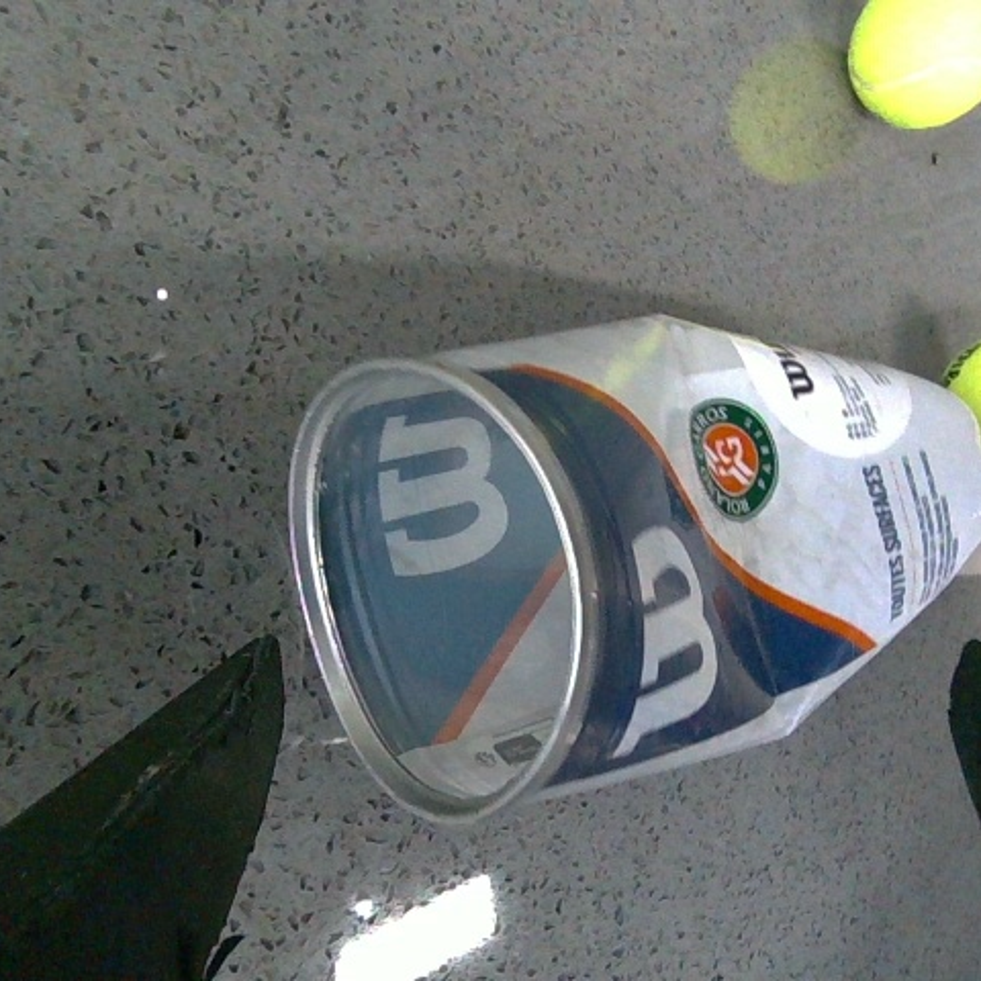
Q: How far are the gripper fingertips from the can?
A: 1.9 centimetres
